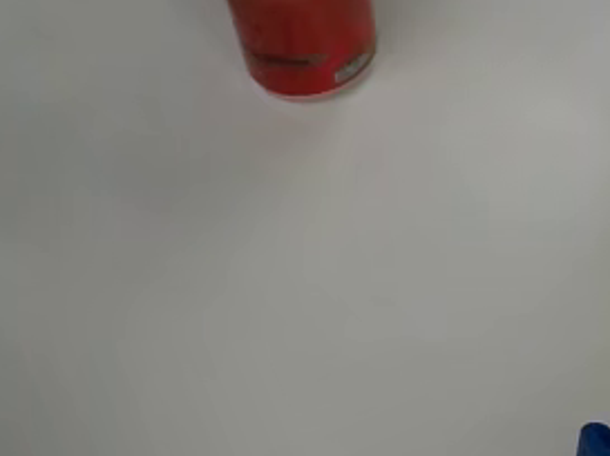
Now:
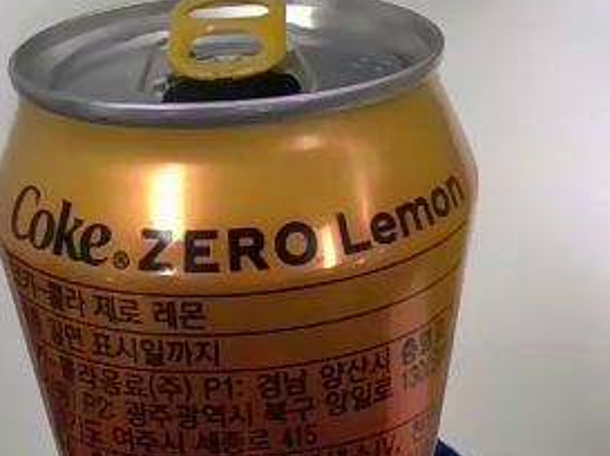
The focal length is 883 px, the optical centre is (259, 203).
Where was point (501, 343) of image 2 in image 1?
[435, 208]
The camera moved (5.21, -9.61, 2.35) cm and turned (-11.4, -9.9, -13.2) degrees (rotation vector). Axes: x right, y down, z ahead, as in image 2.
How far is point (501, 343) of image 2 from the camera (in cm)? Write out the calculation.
In image 1: (435, 208)
Lens distortion: small
Without the rotation = (435, 208) rotated by (11.4, 9.9, 13.2) degrees = (619, 89)
Shift in y = 89 − 343 = -254 px
Pixels from centre = 89 − 203 = -114 px
Depth = (focal length × move down − pixels from centre × move ahead) / shift = (883 × (-9.61) − (-114) × 2.35) / (-254) = (-8485.63 − (-267.9)) / (-254) = -8217.73 / (-254) = 32.4 cm
